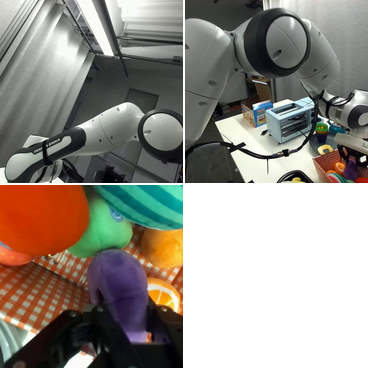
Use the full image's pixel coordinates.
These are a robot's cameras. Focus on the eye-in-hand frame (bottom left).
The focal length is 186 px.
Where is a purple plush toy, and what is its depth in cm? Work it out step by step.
Location: (119, 276)
Edge pixels: (90, 298), (148, 293)
Size in pixels = √((148 − 90)² + (298 − 293)²) = 58 px
Real size ≈ 4.8 cm
Depth = focal length × real size ÷ size in pixels = 186 × 4.8 ÷ 58 = 15.4 cm
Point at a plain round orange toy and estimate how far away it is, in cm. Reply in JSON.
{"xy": [170, 247], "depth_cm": 18.7}
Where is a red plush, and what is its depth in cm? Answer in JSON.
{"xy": [28, 217], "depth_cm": 10.2}
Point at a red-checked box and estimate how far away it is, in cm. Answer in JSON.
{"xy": [44, 294], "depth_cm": 18.0}
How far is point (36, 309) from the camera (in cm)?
15.8
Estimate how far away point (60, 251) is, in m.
0.133
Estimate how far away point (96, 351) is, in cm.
11.1
